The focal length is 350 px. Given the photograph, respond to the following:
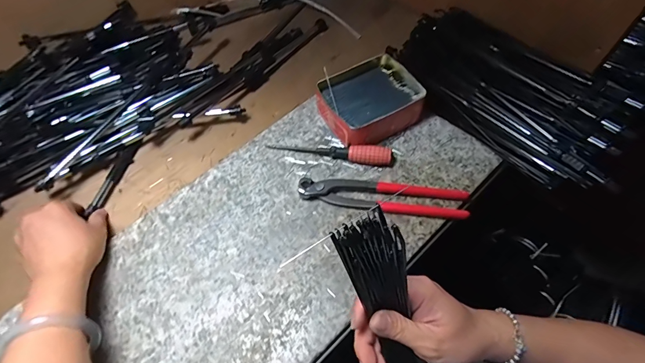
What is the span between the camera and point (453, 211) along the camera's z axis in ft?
1.337

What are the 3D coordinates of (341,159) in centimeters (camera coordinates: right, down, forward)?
(2.5, -2.9, 45.9)

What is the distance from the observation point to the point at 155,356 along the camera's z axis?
1.139 ft

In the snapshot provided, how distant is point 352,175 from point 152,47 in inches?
16.20

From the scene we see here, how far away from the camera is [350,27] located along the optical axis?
642mm

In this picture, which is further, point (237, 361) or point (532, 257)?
point (532, 257)

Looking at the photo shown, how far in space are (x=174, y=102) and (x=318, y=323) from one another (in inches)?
15.06

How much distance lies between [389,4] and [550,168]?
0.429 m

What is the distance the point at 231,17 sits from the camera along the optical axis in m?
0.673

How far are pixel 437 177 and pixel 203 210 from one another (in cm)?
29.2

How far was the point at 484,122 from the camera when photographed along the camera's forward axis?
1.539ft

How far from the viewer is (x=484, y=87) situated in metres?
0.469

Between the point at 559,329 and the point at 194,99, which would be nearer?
the point at 559,329

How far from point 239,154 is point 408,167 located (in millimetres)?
222

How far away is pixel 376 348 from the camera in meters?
0.295

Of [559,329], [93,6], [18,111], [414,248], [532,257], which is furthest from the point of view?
[532,257]

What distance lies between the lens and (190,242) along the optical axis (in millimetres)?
409

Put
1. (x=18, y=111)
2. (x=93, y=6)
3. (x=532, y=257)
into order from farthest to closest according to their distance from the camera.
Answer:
(x=532, y=257)
(x=93, y=6)
(x=18, y=111)

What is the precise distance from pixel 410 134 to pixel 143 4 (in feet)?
1.708

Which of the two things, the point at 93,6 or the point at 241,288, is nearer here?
the point at 241,288

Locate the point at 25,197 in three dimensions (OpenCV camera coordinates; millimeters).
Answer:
(-406, 22, 484)

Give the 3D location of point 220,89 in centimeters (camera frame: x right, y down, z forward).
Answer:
(-16.0, -14.5, 55.4)

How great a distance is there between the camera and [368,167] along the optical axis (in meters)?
0.455
